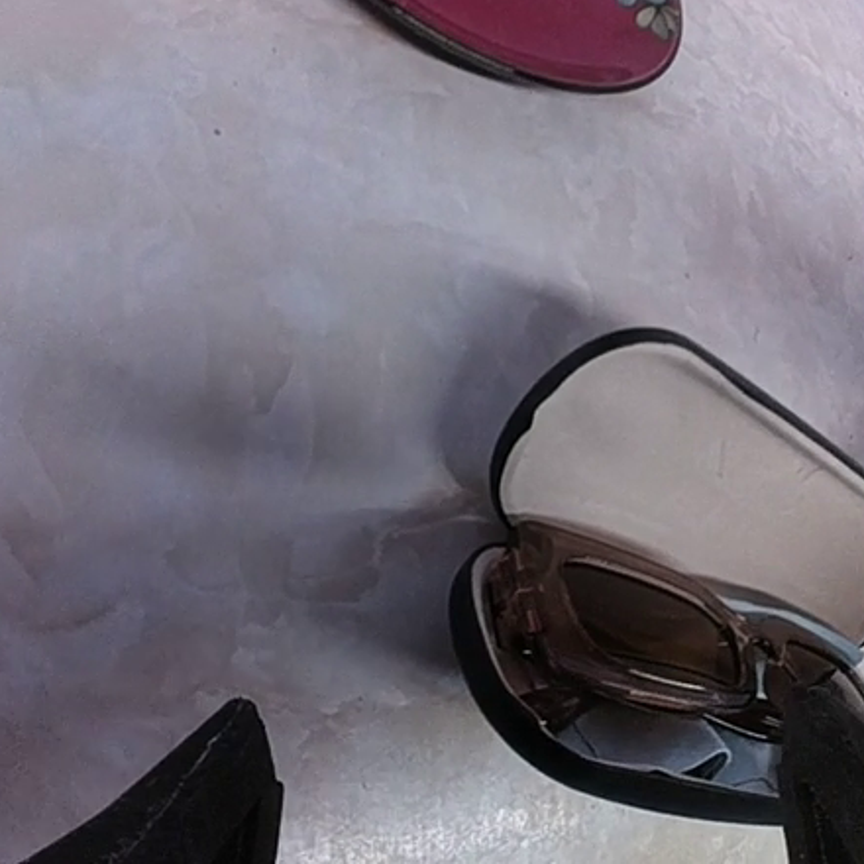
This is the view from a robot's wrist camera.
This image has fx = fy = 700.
The lid at (641,446), left or right of the fingertips, and how much? A rough figure will do. Spell it out.
Right by three centimetres.

tcp to the lid at (641,446) along the approach axis, how far
A rough figure will do. Spell it out.
Seven centimetres.

